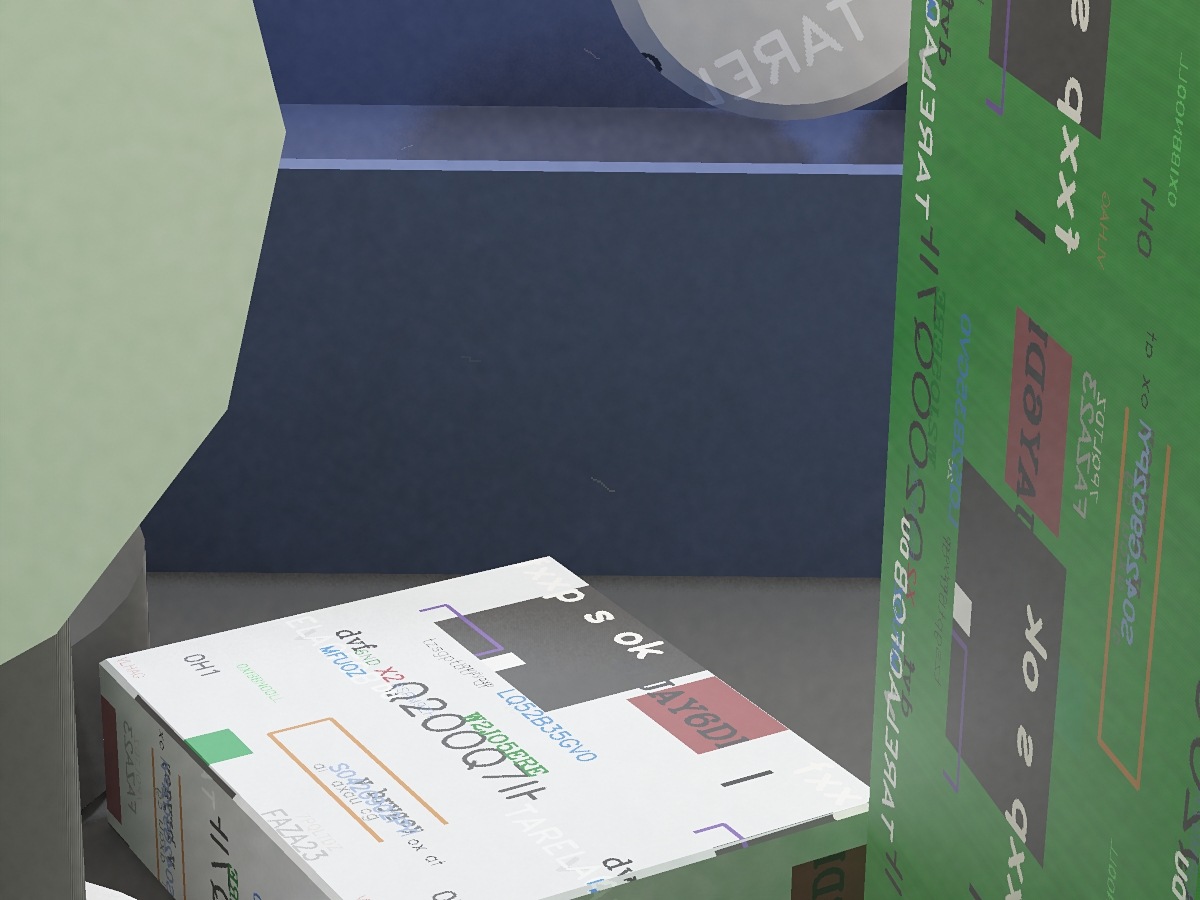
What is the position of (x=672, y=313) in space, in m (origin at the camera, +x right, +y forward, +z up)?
(0.012, 0.517, 0.023)

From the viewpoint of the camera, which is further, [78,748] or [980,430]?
[78,748]

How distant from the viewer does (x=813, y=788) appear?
0.406 metres

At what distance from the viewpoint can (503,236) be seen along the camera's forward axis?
0.512 metres

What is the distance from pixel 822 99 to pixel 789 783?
288mm

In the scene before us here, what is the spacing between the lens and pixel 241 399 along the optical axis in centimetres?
52.3

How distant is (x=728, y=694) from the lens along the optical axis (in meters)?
0.431

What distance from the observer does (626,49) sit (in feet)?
2.628

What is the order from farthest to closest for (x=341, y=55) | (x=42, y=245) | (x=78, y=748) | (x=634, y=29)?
(x=341, y=55) → (x=634, y=29) → (x=78, y=748) → (x=42, y=245)

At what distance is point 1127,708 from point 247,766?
14.9cm

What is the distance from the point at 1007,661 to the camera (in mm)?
333

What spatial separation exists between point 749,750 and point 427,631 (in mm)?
59

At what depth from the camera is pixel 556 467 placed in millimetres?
528

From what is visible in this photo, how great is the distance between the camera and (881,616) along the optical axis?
37.6 cm

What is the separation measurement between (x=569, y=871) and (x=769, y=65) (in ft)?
1.027

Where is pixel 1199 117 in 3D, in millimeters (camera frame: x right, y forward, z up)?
(54, 273, 30)

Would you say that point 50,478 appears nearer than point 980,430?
Yes

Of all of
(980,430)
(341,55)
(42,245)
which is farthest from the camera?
(341,55)

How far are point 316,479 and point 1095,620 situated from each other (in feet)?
0.799

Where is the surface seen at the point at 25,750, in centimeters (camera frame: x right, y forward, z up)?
(-5.4, 28.4, -2.8)

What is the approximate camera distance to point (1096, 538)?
305mm

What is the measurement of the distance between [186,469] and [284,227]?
4.8 cm
